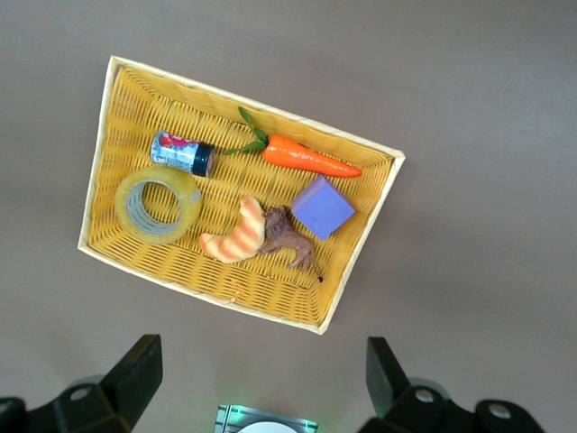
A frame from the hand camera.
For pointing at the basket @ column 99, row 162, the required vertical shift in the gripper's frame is up.
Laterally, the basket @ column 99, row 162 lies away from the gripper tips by 0.24m to the left.
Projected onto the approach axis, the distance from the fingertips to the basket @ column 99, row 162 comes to 0.32m.
